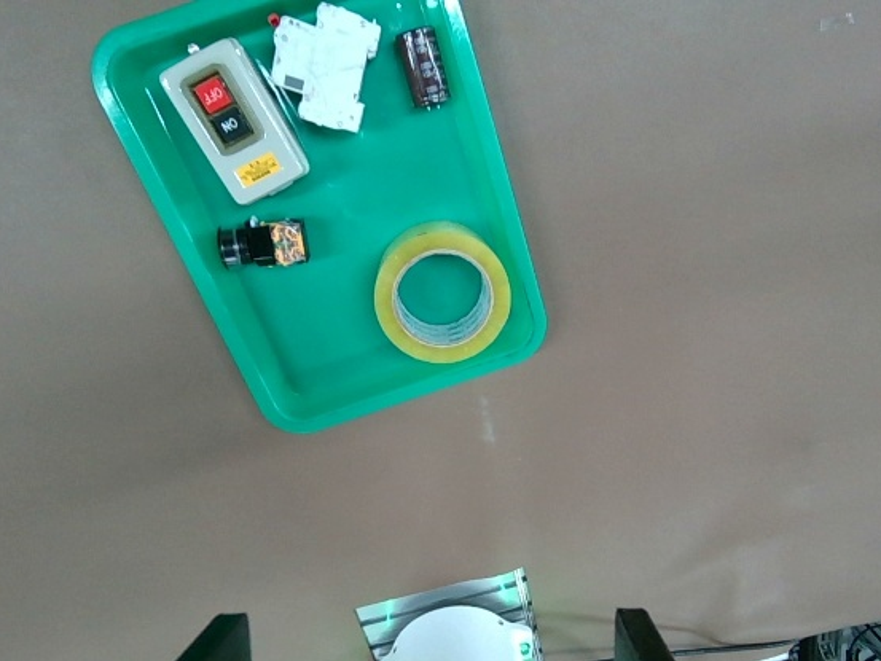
In the gripper's forward direction, the gap from the tips to the green tray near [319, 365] measures 40 centimetres.
Centering the claw on the green tray means moving it 13 centimetres to the left and 5 centimetres up.
Seen from the hand camera, aiming at the tape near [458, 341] calls for a shift up.
The fingertips would draw even with the tape after a forward move of 37 centimetres.
